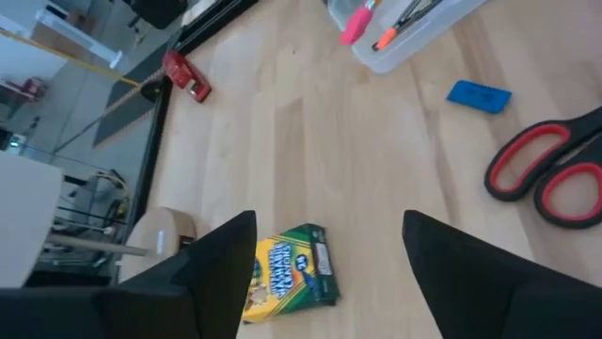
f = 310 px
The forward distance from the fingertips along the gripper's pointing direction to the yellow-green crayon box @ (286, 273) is 14.3 cm.
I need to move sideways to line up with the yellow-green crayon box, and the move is 2.7 cm to the left.
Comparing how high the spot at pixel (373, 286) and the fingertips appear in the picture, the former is lower.
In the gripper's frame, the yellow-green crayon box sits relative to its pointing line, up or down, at 13.4 cm down.
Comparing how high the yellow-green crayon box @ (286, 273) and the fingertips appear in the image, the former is lower.
